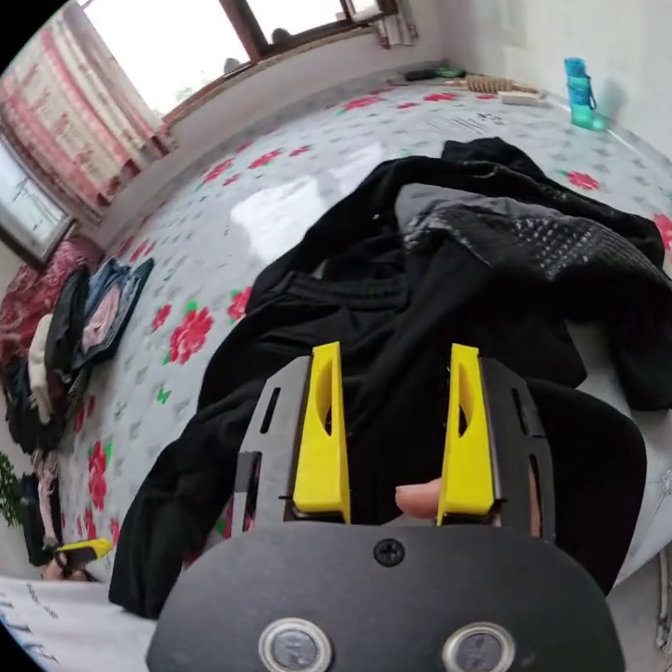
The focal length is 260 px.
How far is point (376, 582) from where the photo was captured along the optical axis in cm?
3.6

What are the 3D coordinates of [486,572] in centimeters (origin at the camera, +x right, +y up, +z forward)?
(2.8, -4.7, 3.2)

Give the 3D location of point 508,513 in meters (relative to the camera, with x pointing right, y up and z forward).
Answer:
(0.042, -0.045, 0.046)

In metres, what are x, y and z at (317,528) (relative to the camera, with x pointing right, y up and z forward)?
(-0.006, -0.041, 0.048)

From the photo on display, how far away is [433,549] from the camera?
39 mm

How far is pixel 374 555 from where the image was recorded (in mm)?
41

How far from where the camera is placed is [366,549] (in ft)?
0.139

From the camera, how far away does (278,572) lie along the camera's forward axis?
1.58 inches

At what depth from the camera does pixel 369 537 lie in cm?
4.4

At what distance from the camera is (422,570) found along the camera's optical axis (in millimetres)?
36

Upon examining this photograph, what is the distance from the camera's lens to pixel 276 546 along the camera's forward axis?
45mm

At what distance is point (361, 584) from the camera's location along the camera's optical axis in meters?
0.036
